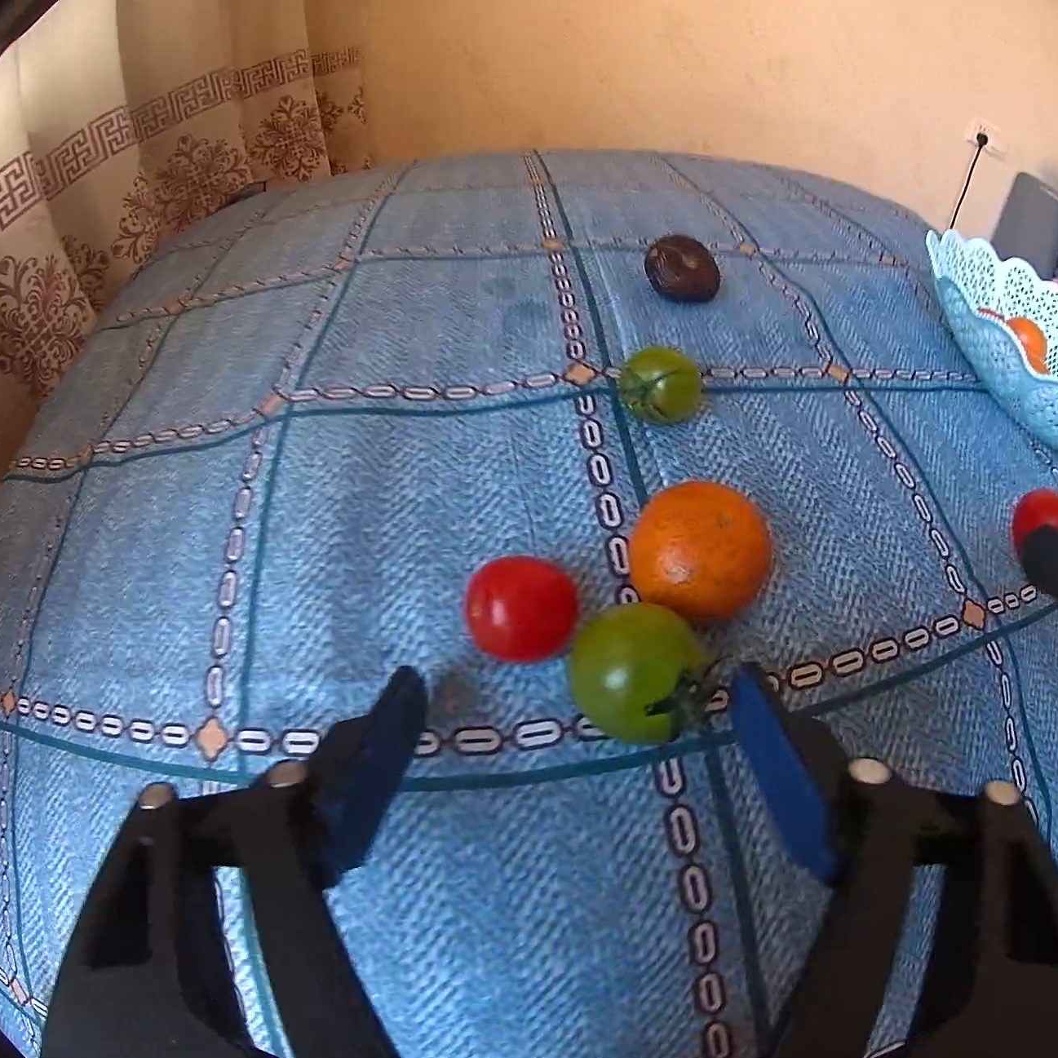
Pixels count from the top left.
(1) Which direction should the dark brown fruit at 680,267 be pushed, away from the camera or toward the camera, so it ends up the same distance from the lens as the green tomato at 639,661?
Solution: toward the camera
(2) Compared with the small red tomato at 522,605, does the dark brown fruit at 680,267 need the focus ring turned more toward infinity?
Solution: yes
